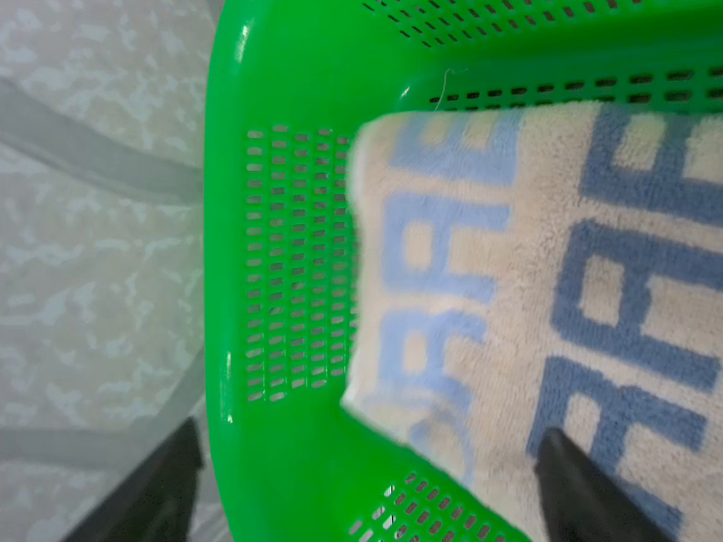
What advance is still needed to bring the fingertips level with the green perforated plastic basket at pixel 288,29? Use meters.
0.135 m
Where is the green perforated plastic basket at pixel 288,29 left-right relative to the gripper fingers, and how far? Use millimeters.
32 mm to the left
